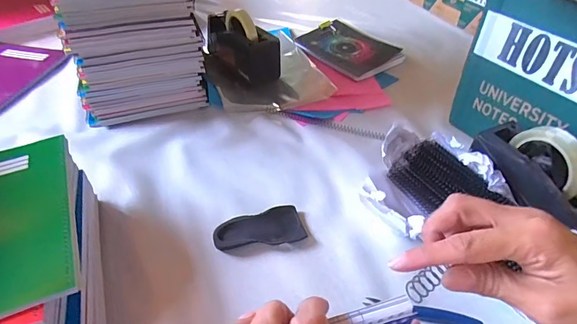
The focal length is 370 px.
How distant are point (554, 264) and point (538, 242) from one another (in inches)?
0.52

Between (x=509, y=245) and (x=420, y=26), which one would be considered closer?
(x=509, y=245)

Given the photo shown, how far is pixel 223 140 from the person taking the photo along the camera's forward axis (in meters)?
0.648

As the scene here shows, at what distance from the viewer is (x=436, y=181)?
546mm

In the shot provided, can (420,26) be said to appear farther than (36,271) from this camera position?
Yes

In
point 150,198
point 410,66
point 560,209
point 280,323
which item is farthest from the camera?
point 410,66

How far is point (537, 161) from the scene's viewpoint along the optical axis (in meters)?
0.483

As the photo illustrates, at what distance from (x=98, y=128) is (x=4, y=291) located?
0.317 metres

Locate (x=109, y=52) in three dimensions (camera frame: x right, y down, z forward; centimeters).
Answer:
(-29.7, -18.2, 61.7)

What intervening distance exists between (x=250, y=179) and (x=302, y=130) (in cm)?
14.4

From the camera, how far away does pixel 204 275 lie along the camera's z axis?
46.3 cm

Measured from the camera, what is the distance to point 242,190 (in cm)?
56.9

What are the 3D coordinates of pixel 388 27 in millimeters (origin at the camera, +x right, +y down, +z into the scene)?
(277, -373, 1031)

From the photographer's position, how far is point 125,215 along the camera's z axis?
0.530 metres

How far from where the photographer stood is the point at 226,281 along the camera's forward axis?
17.86 inches

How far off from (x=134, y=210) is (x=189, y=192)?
0.081 m

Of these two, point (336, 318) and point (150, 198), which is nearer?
point (336, 318)

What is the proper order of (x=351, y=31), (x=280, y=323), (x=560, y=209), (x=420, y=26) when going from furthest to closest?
(x=420, y=26)
(x=351, y=31)
(x=560, y=209)
(x=280, y=323)

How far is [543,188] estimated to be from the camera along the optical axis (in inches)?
18.60

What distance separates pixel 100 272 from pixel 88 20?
0.386m

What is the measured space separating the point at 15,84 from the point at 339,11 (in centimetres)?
88.6

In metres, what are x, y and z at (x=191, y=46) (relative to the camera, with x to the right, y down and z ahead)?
(-0.170, -0.202, 0.652)

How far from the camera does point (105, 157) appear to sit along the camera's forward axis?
0.602m
